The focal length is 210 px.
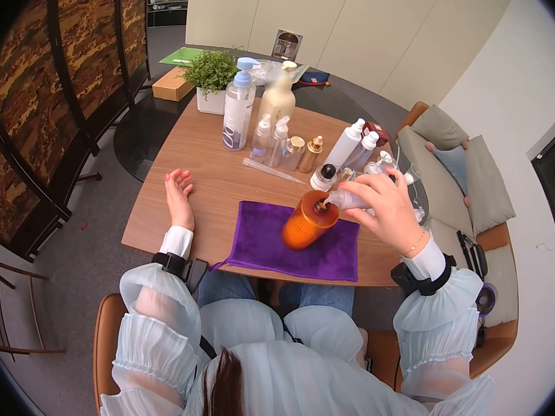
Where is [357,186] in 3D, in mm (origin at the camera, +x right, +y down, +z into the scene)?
(108, -29, 272)

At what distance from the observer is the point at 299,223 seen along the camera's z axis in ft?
1.174

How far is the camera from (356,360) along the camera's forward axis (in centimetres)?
48.2

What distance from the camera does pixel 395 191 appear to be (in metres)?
0.258

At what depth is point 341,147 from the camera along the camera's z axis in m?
0.484

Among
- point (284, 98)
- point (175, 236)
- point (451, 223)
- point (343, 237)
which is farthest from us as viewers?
point (451, 223)

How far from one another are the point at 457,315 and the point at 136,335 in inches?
18.66

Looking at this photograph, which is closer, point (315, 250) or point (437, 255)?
point (437, 255)

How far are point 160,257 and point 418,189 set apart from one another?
0.827 metres

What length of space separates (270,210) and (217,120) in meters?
0.323

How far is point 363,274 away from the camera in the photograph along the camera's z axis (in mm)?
451

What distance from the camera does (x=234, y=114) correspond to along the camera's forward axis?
1.414ft

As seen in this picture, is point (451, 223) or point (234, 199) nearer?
point (234, 199)

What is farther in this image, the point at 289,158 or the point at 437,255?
the point at 289,158

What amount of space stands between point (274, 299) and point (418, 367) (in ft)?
2.444

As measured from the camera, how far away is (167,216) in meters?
0.397

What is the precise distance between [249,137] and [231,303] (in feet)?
1.393

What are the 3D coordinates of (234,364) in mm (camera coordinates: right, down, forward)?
(-65, 229, 245)

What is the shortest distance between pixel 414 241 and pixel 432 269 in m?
0.055

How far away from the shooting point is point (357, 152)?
512 mm

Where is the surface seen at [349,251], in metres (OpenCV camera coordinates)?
(0.165, 0.100, 0.465)

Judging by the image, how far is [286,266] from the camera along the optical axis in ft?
1.395

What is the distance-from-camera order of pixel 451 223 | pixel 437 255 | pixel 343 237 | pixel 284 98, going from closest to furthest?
pixel 437 255 → pixel 284 98 → pixel 343 237 → pixel 451 223
